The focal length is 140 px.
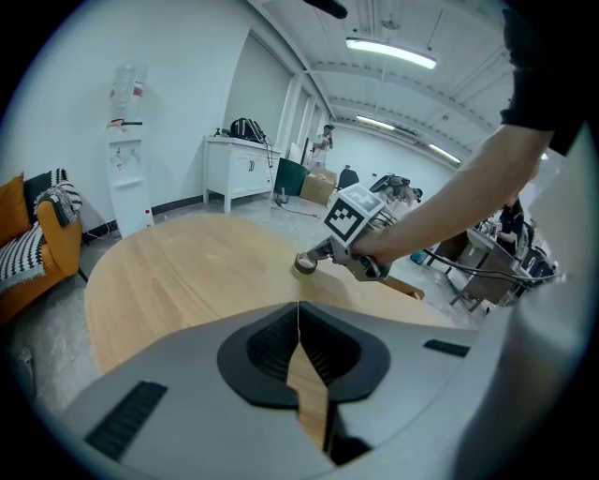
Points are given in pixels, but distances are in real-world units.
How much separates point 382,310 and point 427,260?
2.200m

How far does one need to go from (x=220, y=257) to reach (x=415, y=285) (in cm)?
164.8

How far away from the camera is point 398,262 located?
4.721ft

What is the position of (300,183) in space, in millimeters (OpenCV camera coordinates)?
(85, -1040, 2661)

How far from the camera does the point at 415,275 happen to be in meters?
1.284

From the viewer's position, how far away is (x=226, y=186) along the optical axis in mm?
1373

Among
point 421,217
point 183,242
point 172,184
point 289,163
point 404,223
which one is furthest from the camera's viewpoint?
point 289,163

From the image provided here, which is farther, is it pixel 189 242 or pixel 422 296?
pixel 422 296

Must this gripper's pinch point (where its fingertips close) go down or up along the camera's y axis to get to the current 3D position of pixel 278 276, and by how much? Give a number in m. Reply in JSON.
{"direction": "down", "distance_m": 0.034}

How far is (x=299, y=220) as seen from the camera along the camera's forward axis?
5.877ft

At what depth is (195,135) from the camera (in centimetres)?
112.0

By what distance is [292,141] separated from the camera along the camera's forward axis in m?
3.294

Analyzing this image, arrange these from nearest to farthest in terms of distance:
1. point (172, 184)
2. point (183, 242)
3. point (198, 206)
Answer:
point (183, 242), point (172, 184), point (198, 206)

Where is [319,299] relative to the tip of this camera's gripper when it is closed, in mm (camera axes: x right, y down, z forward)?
(39, 76, 164)

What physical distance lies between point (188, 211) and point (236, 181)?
0.635 meters

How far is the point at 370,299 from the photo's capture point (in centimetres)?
29.8

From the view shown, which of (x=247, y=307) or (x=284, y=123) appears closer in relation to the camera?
(x=247, y=307)

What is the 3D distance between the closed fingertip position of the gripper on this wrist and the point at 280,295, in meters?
0.166

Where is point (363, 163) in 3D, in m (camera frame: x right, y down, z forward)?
(2.423, -2.637, 4.506)

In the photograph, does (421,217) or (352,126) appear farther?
(352,126)

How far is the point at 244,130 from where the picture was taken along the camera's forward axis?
1366mm

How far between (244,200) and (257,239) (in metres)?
1.803

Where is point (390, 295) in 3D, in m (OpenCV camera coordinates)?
(0.252, 0.159, 0.322)

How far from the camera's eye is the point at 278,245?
0.411 metres

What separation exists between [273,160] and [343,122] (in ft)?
14.632

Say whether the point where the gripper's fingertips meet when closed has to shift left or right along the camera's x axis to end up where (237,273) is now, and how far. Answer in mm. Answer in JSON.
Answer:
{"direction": "left", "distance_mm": 133}

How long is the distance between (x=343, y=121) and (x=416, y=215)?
6084 mm
